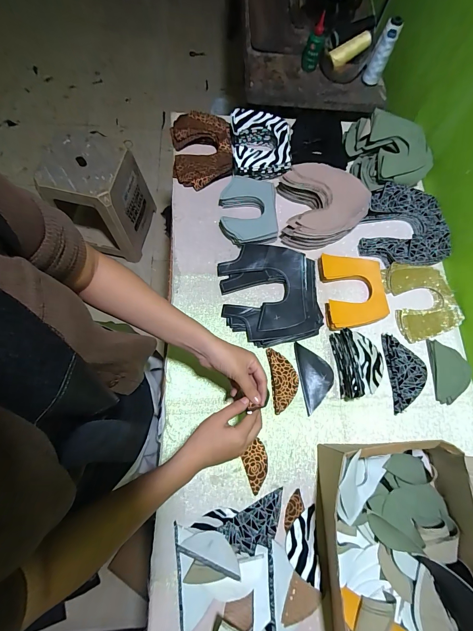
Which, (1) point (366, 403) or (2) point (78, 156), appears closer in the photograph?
(1) point (366, 403)

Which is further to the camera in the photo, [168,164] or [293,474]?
[168,164]

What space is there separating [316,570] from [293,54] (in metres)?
1.181

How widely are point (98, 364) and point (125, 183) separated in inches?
40.84

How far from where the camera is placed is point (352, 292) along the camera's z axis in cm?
63.0

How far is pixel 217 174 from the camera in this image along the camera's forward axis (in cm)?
65.9

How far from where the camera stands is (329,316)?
58.1 centimetres

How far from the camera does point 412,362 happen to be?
0.573 m

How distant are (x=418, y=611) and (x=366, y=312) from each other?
0.469 meters

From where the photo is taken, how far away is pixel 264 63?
80.4 cm

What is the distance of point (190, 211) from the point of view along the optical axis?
66.1 cm

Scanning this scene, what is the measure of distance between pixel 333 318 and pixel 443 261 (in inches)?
12.13

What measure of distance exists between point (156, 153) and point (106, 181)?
2.336 ft

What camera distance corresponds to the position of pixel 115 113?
1.675 meters

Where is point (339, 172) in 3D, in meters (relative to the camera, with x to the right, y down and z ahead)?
(0.224, -0.312, 0.642)

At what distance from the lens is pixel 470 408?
570 millimetres

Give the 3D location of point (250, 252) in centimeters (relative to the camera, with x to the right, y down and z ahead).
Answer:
(2.9, -13.2, 61.1)

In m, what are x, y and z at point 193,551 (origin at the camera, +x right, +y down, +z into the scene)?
(-0.067, 0.364, 0.454)

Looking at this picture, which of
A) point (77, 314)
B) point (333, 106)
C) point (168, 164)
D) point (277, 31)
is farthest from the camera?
point (168, 164)

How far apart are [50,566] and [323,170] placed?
2.513ft

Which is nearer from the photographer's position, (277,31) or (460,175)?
(460,175)

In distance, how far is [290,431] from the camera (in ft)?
1.738

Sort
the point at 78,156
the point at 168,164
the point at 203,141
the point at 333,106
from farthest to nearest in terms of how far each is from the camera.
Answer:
1. the point at 168,164
2. the point at 78,156
3. the point at 333,106
4. the point at 203,141
